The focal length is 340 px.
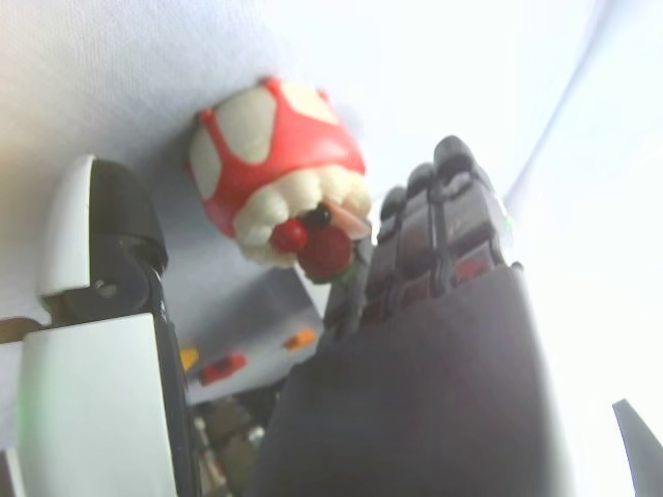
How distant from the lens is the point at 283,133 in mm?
116

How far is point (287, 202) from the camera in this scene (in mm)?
116

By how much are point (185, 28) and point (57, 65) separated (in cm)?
3.5

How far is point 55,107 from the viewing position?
96 mm

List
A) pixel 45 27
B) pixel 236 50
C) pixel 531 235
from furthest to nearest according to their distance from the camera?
pixel 531 235 → pixel 236 50 → pixel 45 27

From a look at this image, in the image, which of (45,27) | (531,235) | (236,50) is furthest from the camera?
(531,235)

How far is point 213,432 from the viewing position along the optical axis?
2.207m

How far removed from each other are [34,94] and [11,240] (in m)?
0.067

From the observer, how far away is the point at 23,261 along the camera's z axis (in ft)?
0.454

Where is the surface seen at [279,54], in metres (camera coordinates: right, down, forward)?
(-0.026, -0.073, 0.119)

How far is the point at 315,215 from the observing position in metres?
0.127

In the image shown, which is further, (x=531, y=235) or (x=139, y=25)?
(x=531, y=235)

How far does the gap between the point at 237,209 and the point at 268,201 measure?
0.54 inches

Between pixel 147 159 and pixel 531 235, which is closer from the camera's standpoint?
pixel 147 159

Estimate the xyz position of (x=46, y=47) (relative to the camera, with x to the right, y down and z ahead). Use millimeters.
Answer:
(-78, -55, 83)

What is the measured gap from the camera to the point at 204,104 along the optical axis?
0.120 m

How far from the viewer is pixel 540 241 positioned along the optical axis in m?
0.447

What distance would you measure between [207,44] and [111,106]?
0.117 feet

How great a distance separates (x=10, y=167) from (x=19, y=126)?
0.053ft

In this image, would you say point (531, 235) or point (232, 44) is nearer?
point (232, 44)

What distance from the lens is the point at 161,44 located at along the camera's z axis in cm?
9.7

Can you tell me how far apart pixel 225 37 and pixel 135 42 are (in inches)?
1.00

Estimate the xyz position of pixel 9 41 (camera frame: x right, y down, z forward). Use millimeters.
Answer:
(-83, -54, 79)
